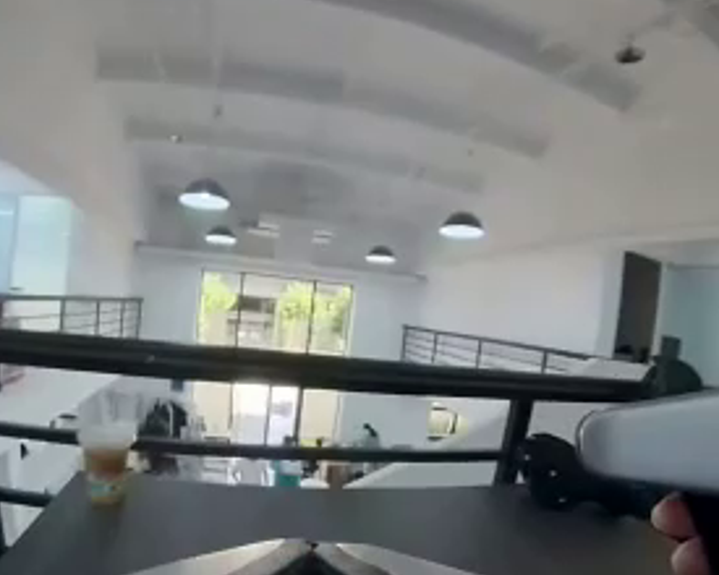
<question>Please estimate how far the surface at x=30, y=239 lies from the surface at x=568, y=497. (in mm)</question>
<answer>5841 millimetres</answer>
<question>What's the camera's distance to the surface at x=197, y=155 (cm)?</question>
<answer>584.9 centimetres</answer>
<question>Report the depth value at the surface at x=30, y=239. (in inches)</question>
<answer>161.3 inches</answer>
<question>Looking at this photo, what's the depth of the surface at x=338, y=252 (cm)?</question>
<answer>688.4 centimetres</answer>
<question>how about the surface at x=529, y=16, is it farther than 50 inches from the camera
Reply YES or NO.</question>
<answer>YES</answer>
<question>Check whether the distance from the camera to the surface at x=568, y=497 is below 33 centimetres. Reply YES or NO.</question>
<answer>NO</answer>
